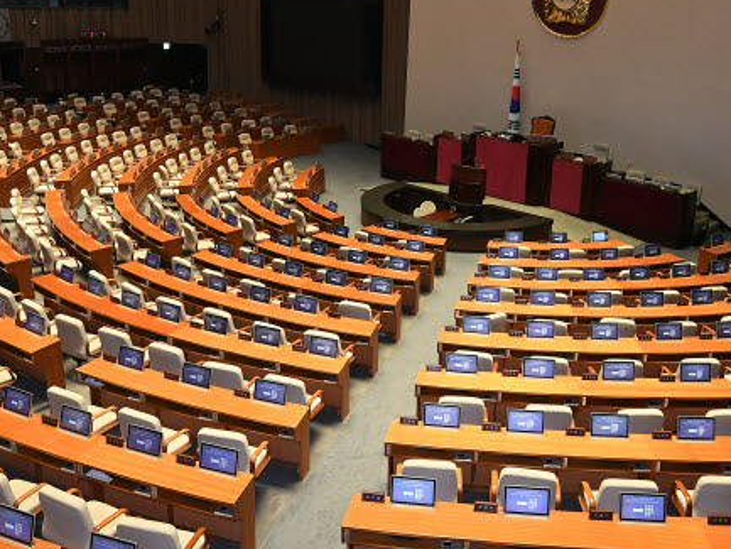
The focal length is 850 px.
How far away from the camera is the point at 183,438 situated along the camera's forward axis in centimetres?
818

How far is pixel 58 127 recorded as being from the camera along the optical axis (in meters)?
23.1

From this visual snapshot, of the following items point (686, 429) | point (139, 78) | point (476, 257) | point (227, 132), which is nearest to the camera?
point (686, 429)

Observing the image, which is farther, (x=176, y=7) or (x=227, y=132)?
(x=176, y=7)

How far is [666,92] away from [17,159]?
48.6 feet

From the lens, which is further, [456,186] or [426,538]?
[456,186]

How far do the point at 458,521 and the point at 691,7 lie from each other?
48.5 ft

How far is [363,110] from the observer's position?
1054 inches

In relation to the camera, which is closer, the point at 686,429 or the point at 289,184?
the point at 686,429

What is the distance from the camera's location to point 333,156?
25.6 meters

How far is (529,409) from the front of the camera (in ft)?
26.3

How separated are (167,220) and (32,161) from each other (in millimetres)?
6101

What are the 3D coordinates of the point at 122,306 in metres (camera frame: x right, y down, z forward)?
(-3.13, 0.40, 11.02)

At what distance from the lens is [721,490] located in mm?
6862

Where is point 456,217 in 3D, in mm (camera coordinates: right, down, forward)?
(1968, -1254, 18319)

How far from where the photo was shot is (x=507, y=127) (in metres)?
21.5

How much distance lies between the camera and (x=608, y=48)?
760 inches

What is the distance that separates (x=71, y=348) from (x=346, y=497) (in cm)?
408

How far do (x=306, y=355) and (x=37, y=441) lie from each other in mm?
3187

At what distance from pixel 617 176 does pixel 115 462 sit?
1383 centimetres

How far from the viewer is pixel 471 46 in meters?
22.0

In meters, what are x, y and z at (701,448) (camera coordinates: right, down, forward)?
(3.01, 1.55, 7.72)

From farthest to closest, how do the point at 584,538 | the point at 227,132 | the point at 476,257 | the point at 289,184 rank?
1. the point at 227,132
2. the point at 289,184
3. the point at 476,257
4. the point at 584,538
